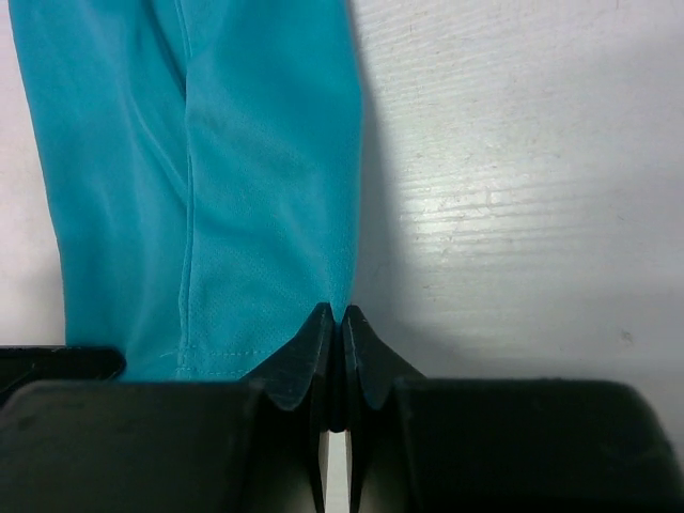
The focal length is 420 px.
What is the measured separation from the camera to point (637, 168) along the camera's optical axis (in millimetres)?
129

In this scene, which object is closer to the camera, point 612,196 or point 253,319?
point 612,196

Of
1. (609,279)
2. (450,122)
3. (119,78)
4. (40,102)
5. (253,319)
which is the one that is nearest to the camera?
(609,279)

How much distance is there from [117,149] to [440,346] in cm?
20.1

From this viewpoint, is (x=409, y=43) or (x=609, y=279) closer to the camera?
(x=609, y=279)

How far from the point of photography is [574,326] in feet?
0.441

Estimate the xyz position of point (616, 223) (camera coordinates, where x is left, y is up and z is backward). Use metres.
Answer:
(-0.087, 0.010, -0.131)

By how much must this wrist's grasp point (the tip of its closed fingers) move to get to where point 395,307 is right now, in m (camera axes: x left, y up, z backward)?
(-0.024, -0.001, -0.012)

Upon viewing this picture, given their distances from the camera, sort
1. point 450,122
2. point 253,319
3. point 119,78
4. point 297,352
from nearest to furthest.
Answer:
point 297,352
point 450,122
point 253,319
point 119,78

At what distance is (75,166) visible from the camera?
0.247 metres

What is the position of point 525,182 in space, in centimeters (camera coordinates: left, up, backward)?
(-6.3, 2.5, -14.3)

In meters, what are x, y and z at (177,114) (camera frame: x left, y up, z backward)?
(0.081, 0.070, -0.209)

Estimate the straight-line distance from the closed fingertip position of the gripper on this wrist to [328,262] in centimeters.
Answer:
1.9

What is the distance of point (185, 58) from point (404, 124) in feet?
0.408

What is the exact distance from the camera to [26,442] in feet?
0.100

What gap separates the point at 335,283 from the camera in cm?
15.6

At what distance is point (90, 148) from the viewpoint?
242 millimetres

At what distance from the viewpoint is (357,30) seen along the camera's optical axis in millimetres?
173

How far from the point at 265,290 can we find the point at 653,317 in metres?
0.135

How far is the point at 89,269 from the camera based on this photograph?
235mm

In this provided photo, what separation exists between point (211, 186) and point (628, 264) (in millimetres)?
163

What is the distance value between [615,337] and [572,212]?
41 mm

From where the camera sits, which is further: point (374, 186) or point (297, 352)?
point (374, 186)

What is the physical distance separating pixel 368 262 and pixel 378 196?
1.04 inches

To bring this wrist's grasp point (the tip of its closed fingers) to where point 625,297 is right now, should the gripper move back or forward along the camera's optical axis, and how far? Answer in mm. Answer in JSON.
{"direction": "back", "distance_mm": 21}

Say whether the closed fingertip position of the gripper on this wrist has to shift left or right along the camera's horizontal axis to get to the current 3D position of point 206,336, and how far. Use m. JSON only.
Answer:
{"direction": "left", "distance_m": 0.056}

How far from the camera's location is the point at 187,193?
7.77 inches
